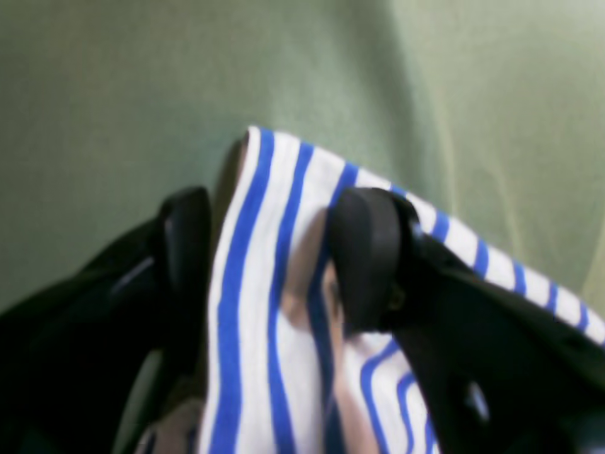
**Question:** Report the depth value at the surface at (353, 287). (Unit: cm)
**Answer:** 9.7

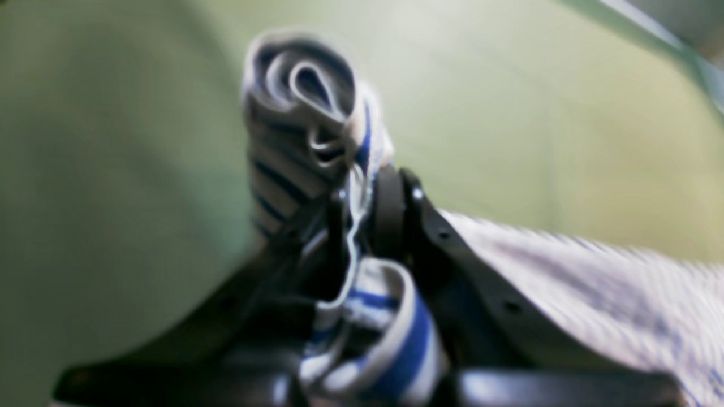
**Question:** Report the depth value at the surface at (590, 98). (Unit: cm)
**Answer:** 38.6

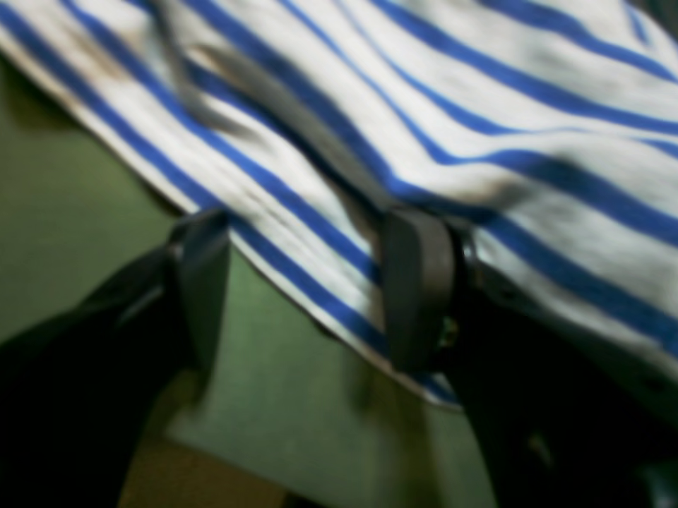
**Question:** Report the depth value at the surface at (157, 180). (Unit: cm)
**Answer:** 11.7

